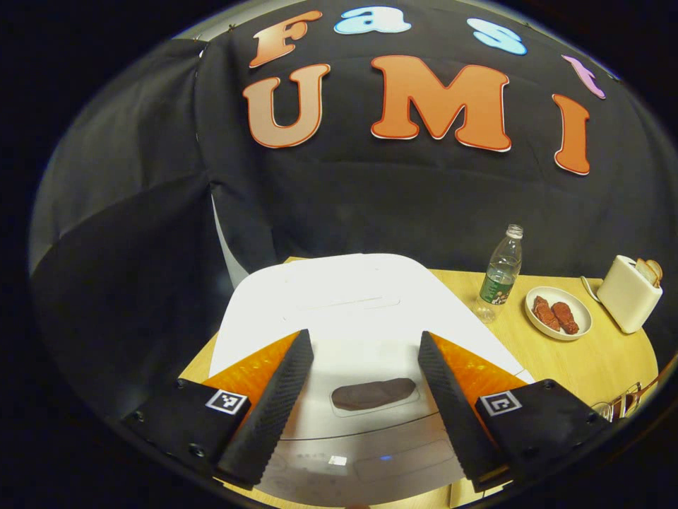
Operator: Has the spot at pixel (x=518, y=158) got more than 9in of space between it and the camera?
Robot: yes
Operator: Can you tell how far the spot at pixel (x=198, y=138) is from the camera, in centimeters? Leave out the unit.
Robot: 59.4
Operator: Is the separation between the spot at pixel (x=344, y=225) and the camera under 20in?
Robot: no
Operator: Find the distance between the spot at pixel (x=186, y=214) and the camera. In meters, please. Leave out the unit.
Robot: 0.614
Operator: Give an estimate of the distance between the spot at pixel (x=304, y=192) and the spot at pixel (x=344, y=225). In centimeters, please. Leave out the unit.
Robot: 16.0
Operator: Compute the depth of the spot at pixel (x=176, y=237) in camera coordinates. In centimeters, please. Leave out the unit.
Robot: 58.6
